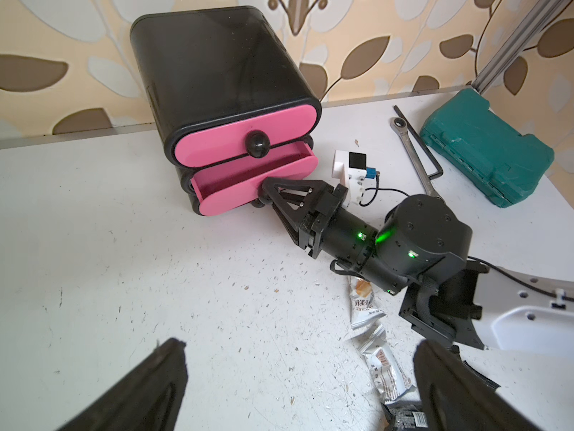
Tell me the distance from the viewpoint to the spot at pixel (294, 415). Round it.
~31 centimeters

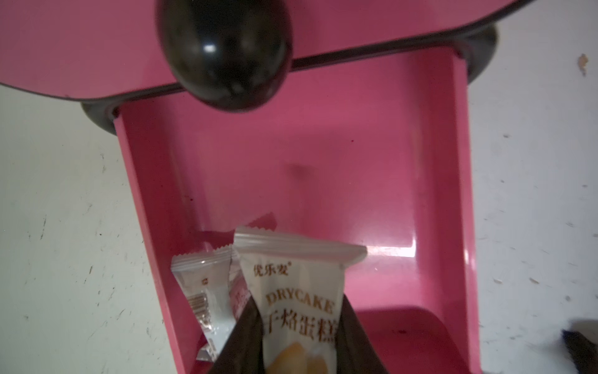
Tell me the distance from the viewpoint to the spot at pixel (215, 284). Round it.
~12 centimeters

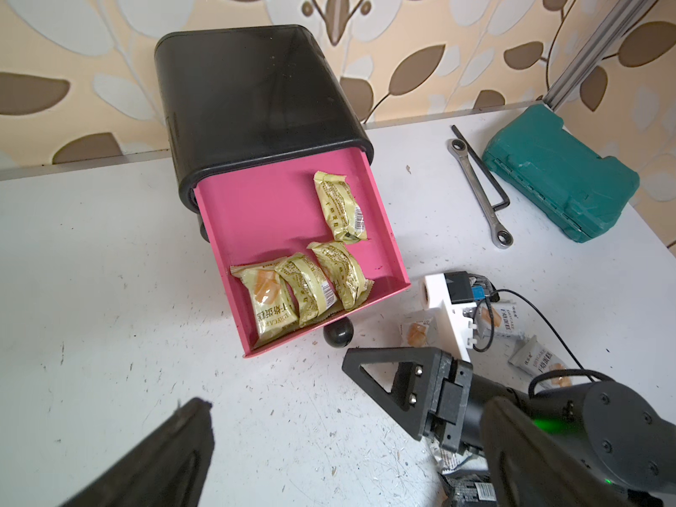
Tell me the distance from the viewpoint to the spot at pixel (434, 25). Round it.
~46 centimeters

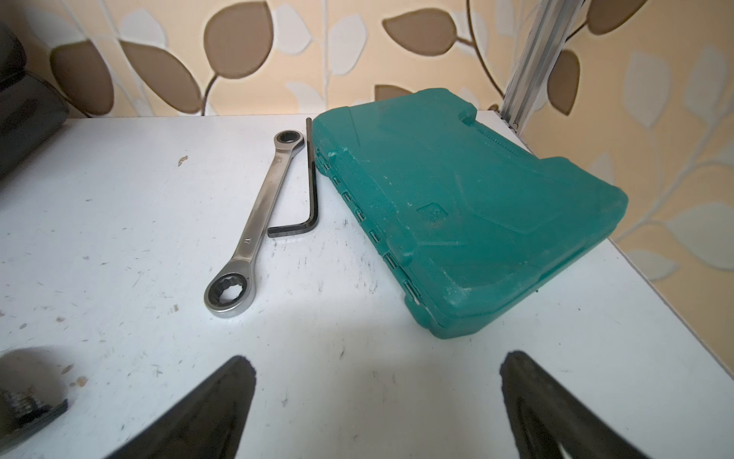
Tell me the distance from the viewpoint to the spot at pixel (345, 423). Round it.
~15 centimeters

